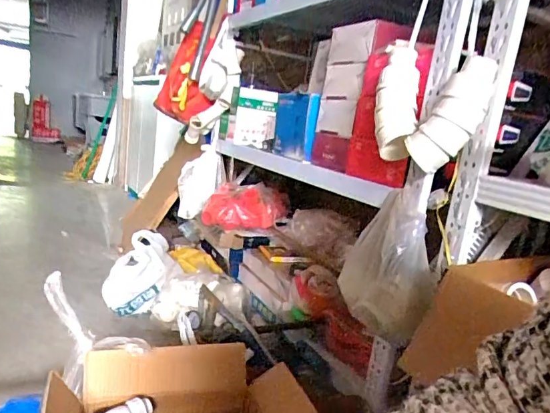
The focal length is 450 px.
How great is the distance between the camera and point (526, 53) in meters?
1.050

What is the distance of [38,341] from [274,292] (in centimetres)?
68.4

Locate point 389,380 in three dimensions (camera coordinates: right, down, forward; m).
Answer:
(0.245, 0.373, 0.954)

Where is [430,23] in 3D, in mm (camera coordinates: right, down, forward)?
(325, -382, 965)

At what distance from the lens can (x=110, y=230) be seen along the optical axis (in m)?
2.655

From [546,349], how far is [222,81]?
1.592 metres

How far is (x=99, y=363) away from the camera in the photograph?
0.783 metres

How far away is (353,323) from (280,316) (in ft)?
1.069

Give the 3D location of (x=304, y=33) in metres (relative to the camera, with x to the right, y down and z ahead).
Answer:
(0.110, -0.648, 1.706)

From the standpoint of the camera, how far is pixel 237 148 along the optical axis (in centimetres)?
157.4

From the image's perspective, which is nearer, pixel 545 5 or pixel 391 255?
pixel 391 255

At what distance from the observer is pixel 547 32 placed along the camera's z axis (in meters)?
1.053

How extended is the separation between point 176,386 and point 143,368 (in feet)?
0.247

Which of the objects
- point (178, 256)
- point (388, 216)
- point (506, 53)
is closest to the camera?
point (506, 53)

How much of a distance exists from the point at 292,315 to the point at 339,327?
145 mm

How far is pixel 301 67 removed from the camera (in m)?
2.041

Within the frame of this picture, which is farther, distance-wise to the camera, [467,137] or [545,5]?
[545,5]

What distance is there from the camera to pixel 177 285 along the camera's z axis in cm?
138.9

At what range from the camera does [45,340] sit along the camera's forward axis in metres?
1.188

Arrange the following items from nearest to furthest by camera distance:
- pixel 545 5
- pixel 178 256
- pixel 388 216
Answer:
1. pixel 388 216
2. pixel 545 5
3. pixel 178 256

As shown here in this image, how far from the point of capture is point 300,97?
1300 millimetres

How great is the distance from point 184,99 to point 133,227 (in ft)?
3.315

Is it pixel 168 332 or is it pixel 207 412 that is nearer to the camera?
pixel 207 412
